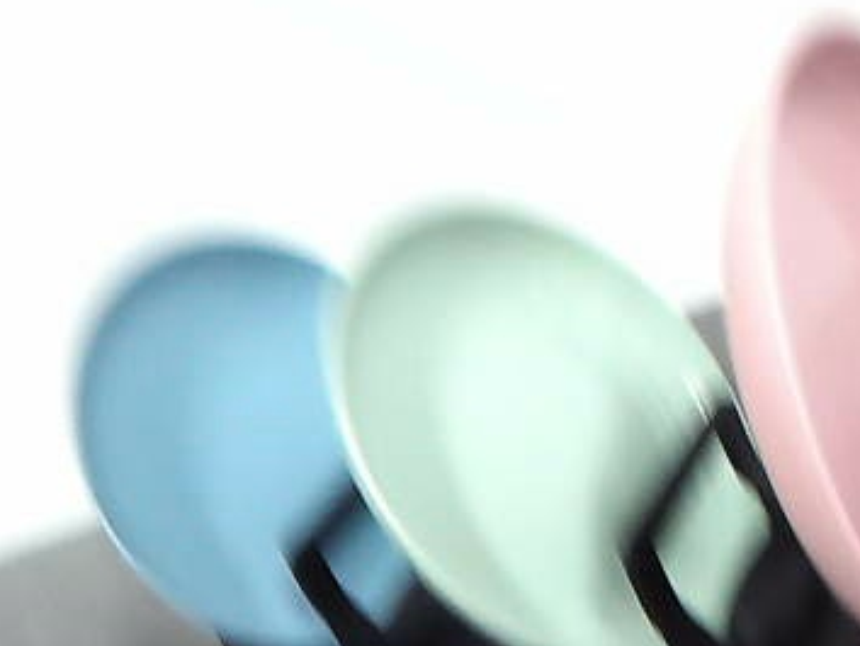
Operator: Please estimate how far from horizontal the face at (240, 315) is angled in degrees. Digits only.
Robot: 81
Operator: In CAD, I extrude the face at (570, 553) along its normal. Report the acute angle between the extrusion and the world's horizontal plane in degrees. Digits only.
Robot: 35
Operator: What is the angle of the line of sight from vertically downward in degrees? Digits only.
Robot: 73
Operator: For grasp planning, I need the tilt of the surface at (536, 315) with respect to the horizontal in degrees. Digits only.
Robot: 70
